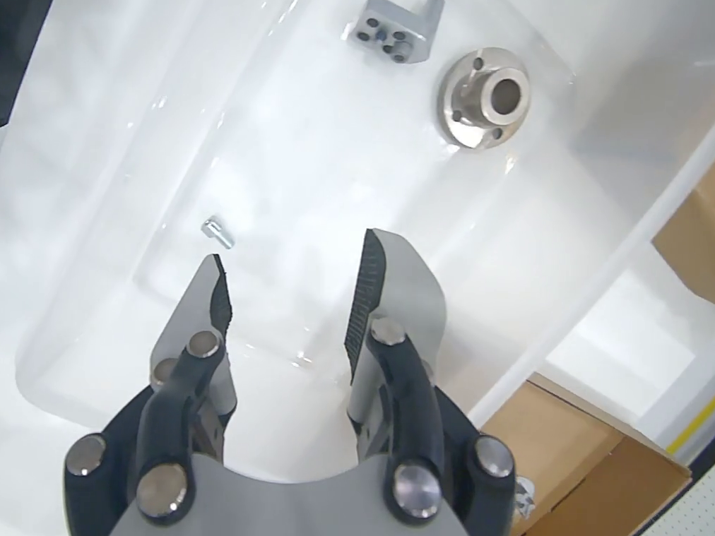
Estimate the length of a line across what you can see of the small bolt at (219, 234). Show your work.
Physical span ~ 2.4 cm
Endpoints: (205, 220), (232, 247)
Span in the image = sqrt((232 - 205)**2 + (247 - 220)**2) = 38 px
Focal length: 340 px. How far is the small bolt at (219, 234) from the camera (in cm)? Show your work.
Depth = focal length * physical span / span in the image = 340 * 2.4 / 38 = 21.5 cm
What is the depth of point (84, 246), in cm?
21.0
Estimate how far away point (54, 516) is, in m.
0.283
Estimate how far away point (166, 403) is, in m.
0.071
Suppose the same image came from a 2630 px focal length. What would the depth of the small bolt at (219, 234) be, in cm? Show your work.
Depth = focal length * physical span / span in the image = 2630 * 2.4 / 38 = 166.1 cm
